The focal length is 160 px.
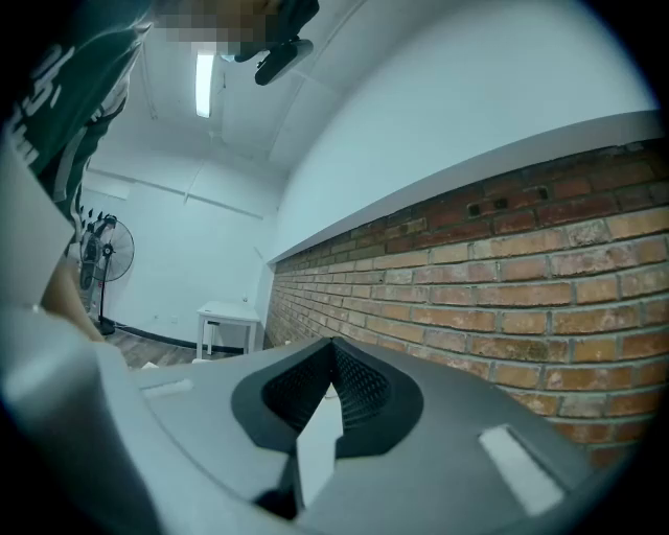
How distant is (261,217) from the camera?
2320mm

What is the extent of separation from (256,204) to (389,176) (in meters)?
2.410

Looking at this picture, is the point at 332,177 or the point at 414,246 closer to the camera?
the point at 414,246

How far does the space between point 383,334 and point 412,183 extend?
1.616ft

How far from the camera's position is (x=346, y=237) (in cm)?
85.1

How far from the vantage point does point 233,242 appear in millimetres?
2075

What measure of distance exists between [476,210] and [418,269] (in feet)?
0.794

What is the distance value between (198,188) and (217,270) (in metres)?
1.307

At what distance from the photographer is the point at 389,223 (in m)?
0.609

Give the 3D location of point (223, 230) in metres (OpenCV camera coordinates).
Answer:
(-1.619, -0.481, 2.009)

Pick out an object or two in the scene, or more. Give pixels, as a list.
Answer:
- brick wall [523, 281]

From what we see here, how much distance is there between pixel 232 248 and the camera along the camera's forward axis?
2.064 meters

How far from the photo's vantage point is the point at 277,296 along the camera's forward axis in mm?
1791

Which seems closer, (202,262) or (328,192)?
(328,192)

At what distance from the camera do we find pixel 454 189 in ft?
1.289

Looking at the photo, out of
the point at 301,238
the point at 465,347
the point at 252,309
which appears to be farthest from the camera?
the point at 252,309

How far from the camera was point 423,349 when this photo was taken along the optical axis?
0.382m

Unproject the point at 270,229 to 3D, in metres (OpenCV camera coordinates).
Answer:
(-1.012, -0.540, 2.377)
